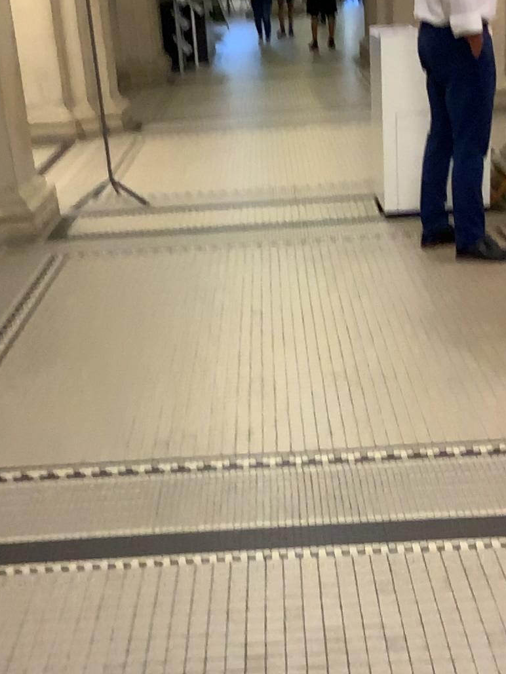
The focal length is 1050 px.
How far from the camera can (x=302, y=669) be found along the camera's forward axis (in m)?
2.19

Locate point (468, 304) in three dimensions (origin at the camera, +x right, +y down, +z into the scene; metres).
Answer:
(0.86, -0.13, 4.17)

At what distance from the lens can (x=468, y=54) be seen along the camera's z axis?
480cm

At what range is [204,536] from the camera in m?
2.71

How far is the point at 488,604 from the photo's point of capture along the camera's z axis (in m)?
2.35

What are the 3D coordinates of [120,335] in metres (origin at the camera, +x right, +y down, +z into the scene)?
(-0.52, -0.01, 4.14)

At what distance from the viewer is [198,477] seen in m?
3.03

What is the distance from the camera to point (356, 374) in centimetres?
361

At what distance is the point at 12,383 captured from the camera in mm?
3759

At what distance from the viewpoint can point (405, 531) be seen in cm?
266

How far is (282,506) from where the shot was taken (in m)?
2.83

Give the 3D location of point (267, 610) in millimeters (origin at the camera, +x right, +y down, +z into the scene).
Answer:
(34, 623, 2392)
